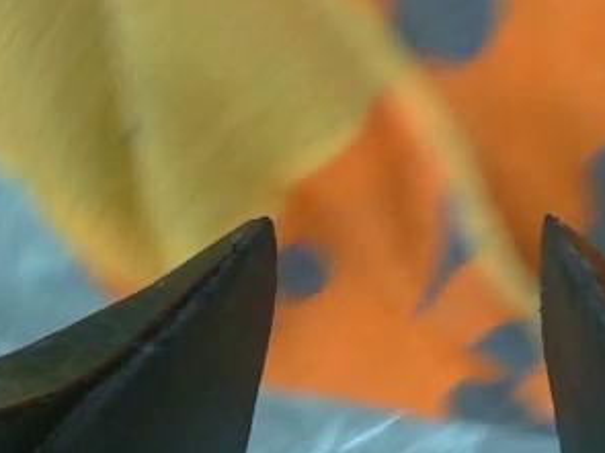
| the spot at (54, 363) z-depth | 3.5 in |
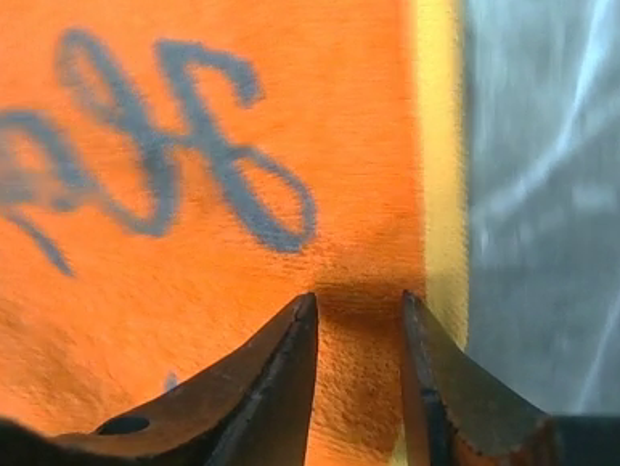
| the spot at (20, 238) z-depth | 7.3 in |
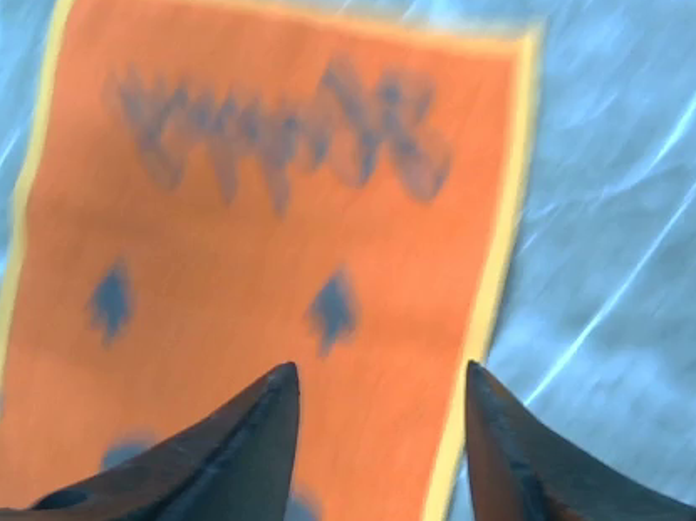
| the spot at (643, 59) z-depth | 11.2 in |
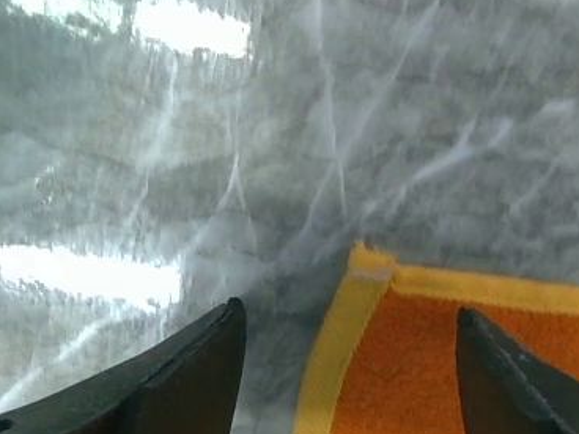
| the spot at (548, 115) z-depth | 5.5 in |
